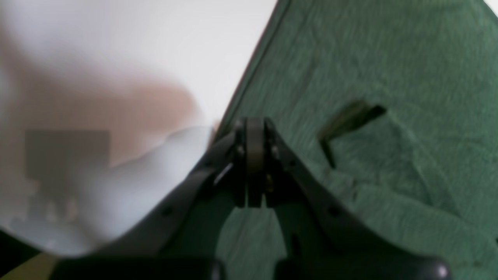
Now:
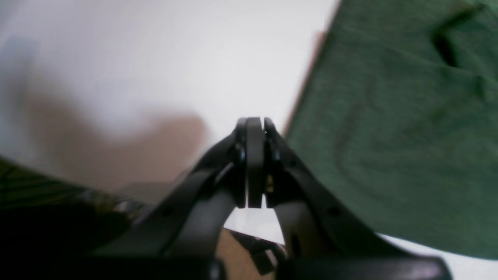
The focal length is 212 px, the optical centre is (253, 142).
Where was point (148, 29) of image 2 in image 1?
[56, 33]
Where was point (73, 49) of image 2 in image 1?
out of view
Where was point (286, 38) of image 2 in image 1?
[225, 81]
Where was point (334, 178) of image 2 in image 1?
[250, 225]
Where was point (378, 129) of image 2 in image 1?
hidden
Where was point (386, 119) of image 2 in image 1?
hidden
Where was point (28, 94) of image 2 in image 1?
out of view
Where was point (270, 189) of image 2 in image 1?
on the gripper
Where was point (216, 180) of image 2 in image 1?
on the gripper
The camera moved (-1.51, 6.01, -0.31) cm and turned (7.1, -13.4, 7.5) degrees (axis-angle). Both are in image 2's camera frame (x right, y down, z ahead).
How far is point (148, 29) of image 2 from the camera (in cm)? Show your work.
In image 1: (56, 33)
Lens distortion: small
Without the rotation = (56, 33) rotated by (-7.1, 13.4, -7.5) degrees = (131, 97)
Shift in y = 97 - 29 = 68 px
Pixels from centre = 97 - 142 = -45 px
Depth = (focal length · move down - pixels from centre · move ahead) / shift = (212 · 6.01 - (-45) · (-0.31)) / 68 = (1274.12 - 13.95) / 68 = 1260.17 / 68 = 18.5 cm
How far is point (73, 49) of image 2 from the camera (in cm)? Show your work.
In image 1: out of view, so can't triangulate
Depth by eye ≈ 18.7 cm
